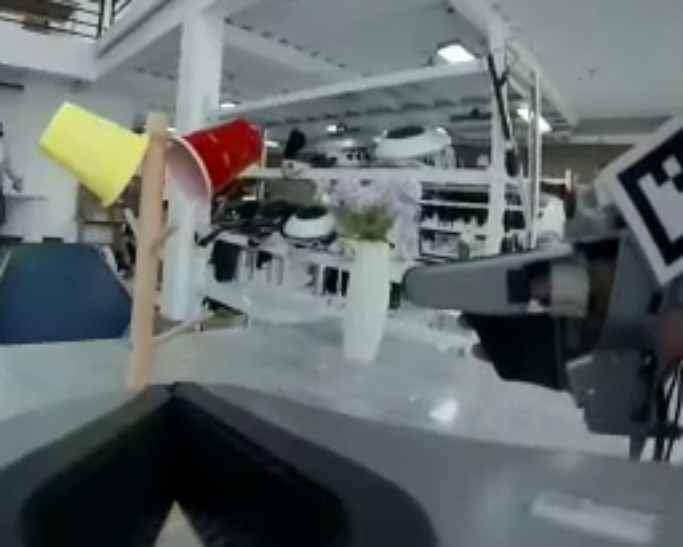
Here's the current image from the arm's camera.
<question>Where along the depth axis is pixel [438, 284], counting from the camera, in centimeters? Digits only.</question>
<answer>27.8</answer>
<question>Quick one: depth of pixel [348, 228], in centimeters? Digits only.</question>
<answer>70.8</answer>
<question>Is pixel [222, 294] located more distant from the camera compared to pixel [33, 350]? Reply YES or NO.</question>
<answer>YES</answer>
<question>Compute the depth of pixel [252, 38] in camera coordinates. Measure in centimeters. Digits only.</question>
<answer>341.3</answer>
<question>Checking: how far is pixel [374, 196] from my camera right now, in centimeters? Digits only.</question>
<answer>65.8</answer>
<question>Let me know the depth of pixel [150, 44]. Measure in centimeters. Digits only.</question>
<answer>300.0</answer>
